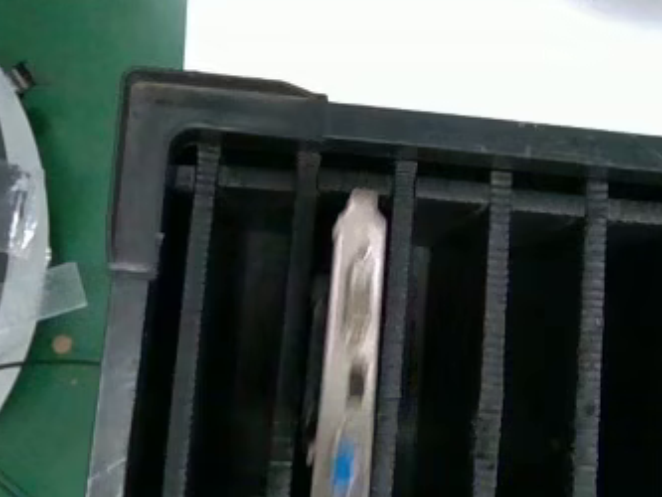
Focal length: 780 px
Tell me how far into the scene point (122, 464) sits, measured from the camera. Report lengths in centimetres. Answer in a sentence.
The distance between the lens and point (122, 464) is 27.0 cm.
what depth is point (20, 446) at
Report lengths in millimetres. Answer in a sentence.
The depth of point (20, 446) is 1047 mm.
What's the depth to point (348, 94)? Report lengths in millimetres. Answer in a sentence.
In this image, the depth of point (348, 94) is roughly 442 mm.
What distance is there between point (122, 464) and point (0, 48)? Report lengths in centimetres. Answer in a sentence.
The vector from point (122, 464) to point (0, 48) has a length of 100.5 cm.
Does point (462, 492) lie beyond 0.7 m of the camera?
no
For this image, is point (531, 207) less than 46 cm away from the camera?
yes
